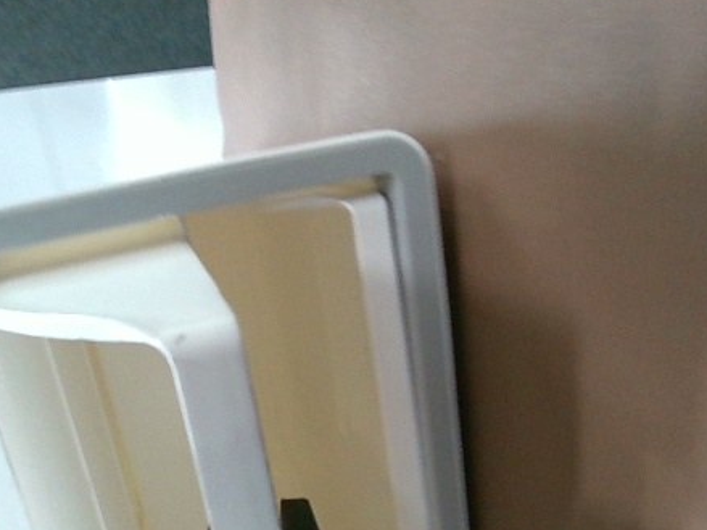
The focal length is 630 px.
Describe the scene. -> A pale, hollow object with a rounded, whitish rim and a cream-coloured interior fills much of the left and centre. A smooth pinkish-brown surface is on the right, with a bright white area and a dark greenish-grey patch at the upper left. A small black tip shows at the bottom edge.
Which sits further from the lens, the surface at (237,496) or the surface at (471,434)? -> The surface at (471,434)
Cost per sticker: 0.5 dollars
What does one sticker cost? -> One sticker costs 0.5 dollars.
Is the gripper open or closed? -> Can't tell from this view
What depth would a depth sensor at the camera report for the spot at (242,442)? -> 11.5 centimeters
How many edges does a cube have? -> A cube has 12 edges.
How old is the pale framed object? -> The photo doesn't show how old it is, so I can't tell.
